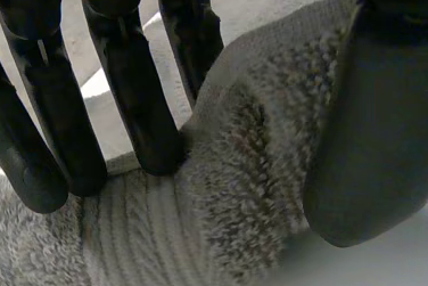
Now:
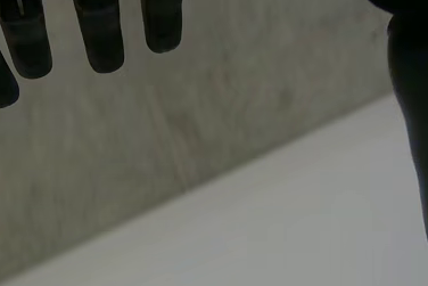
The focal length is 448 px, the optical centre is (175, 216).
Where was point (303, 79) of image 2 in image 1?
out of view
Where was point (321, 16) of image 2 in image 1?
out of view
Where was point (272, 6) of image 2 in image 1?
out of view
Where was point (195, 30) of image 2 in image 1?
out of view
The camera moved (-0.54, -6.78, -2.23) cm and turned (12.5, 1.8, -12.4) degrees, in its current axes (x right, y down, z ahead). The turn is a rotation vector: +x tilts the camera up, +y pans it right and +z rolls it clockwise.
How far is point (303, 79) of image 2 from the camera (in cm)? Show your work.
Match in image 1: out of view, so can't triangulate
Depth by eye ≈ 75.8 cm
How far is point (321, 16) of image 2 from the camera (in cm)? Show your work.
Match in image 1: out of view, so can't triangulate
Depth by eye ≈ 74.5 cm
